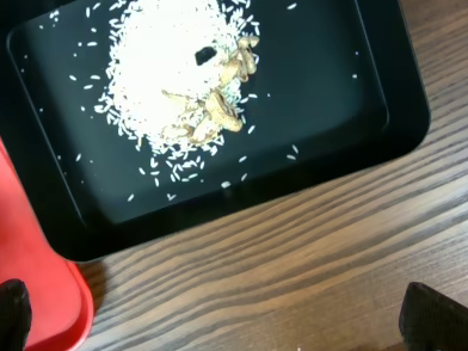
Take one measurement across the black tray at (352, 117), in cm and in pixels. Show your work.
Physical span ≈ 27.0 cm
Opposite edges: (0, 135), (397, 2)
Span in pixels = √((397 − 0)² + (135 − 2)²) = 419 px
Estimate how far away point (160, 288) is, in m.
0.315
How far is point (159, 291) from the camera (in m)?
0.315
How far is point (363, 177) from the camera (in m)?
0.291
